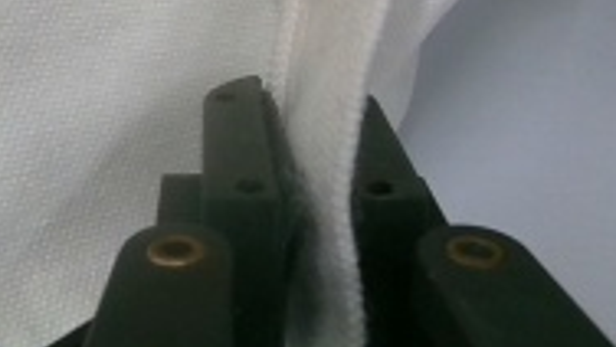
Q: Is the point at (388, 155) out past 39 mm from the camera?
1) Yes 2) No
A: 1) Yes
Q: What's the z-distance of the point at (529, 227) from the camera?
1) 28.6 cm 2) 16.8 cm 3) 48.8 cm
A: 2) 16.8 cm
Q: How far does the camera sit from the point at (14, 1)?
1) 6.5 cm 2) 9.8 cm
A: 2) 9.8 cm
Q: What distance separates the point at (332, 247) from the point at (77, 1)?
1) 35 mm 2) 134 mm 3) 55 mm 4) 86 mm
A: 3) 55 mm
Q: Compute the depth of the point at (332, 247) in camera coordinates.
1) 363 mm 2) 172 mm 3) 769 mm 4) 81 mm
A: 4) 81 mm
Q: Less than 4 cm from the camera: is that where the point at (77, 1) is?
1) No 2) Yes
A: 1) No
